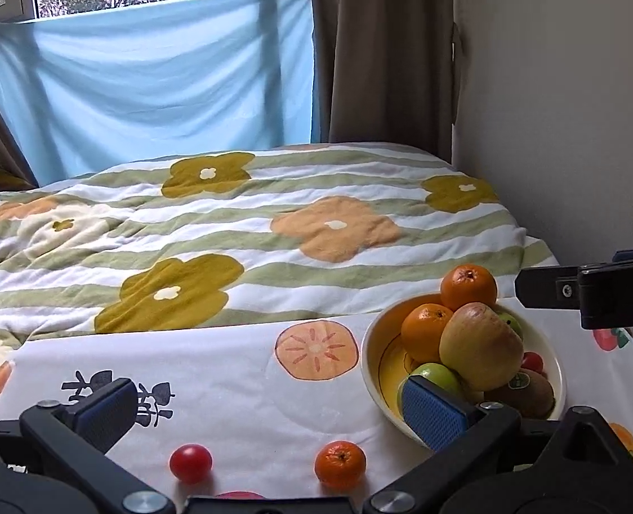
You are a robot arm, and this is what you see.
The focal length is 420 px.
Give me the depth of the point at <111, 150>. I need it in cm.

148.8 cm

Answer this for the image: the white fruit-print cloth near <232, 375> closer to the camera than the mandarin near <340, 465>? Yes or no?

no

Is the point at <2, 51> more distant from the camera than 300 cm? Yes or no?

no

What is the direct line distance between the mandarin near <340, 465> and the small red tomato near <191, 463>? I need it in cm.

11.2 cm

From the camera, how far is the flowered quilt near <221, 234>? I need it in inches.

36.8 in

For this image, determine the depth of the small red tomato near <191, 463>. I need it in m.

0.279 m

